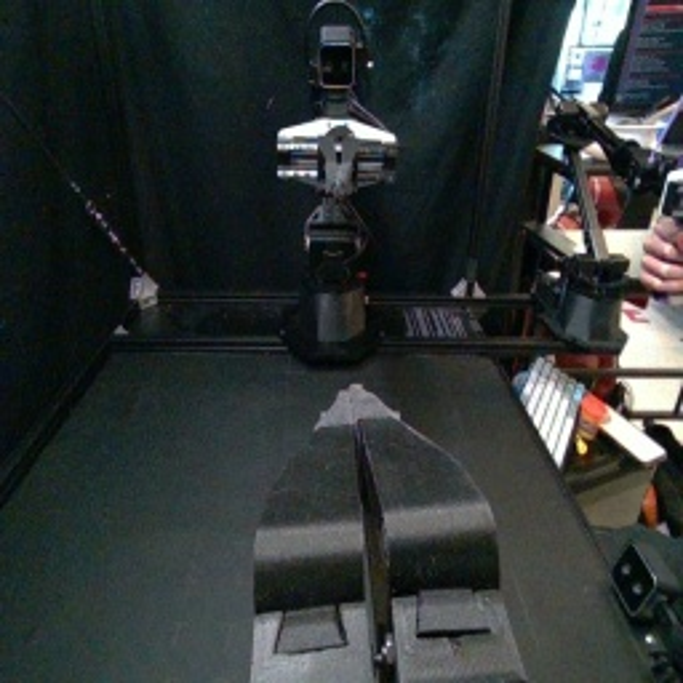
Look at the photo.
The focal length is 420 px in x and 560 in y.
The camera sees the spot at pixel (86, 36) at a depth of 29.5 inches.
The front-to-back separation from the spot at pixel (54, 478) back to the spot at pixel (545, 385) is 18.4 inches.
The camera's distance to the spot at pixel (60, 646) comes out to 15.6 inches.
The range from the camera to the spot at pixel (124, 33) is 31.7 inches.
In this image, the depth of the spot at pixel (132, 526) is roughly 19.6 inches.
